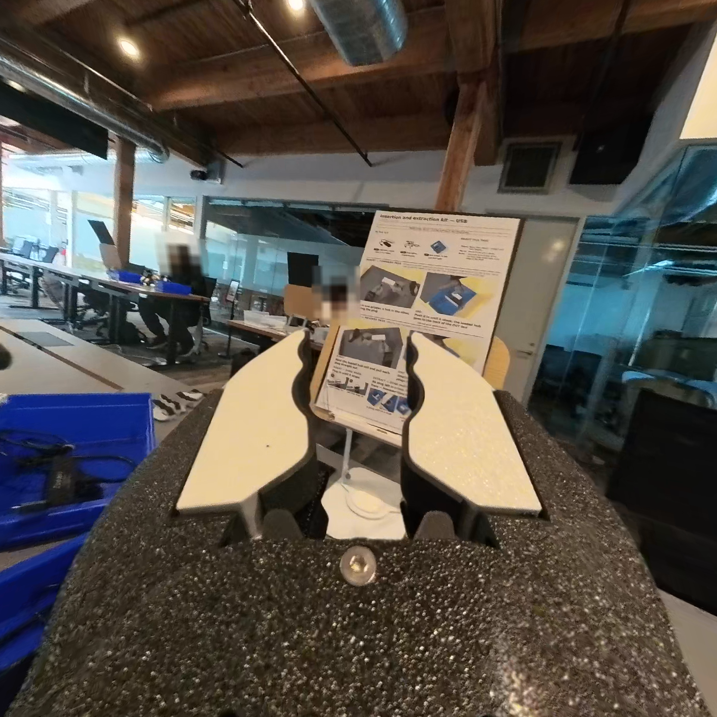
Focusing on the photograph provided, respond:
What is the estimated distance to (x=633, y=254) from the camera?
10.226 ft

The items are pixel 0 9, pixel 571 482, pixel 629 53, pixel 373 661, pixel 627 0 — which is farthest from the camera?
pixel 0 9

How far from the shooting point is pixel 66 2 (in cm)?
256.1

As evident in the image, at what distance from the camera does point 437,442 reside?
0.245 ft

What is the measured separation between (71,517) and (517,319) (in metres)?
3.912

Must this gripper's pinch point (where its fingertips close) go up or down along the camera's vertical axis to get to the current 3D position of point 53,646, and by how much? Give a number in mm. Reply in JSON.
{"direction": "down", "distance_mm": 52}

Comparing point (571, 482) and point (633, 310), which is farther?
point (633, 310)

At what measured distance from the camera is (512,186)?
3.356 meters

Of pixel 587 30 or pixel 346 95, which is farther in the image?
pixel 346 95

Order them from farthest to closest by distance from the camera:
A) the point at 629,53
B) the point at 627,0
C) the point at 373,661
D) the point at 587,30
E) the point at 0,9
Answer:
the point at 0,9, the point at 629,53, the point at 587,30, the point at 627,0, the point at 373,661

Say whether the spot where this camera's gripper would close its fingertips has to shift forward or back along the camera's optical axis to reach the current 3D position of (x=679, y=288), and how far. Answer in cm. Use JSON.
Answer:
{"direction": "forward", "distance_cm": 309.3}

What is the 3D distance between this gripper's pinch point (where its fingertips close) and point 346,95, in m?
4.636

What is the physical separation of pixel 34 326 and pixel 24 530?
143.7 centimetres

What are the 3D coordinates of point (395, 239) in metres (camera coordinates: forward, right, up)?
(0.616, 0.075, 0.243)

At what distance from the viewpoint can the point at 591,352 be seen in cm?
329.9

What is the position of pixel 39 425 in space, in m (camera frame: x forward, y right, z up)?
(0.557, -0.590, -0.125)

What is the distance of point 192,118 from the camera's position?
475.5 cm

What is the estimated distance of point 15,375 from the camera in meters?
0.838

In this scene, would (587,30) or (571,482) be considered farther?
(587,30)

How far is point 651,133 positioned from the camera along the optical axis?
8.135ft

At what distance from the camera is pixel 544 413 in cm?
352.9

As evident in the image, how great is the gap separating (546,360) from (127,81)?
635.9cm

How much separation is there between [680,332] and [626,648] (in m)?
4.720

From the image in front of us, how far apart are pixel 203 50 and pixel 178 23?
318mm

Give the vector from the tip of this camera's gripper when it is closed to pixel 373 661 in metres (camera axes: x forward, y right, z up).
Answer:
(-0.104, 0.002, -0.049)

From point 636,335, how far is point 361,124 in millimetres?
4152

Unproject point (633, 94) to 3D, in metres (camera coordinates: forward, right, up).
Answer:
(2.711, 2.482, 2.378)
